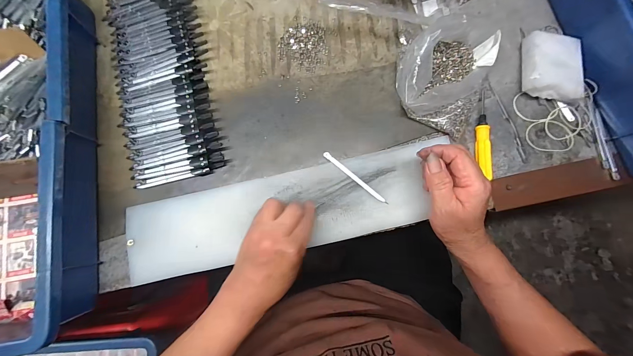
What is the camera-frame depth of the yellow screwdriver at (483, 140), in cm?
32.7
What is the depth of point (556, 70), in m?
0.318
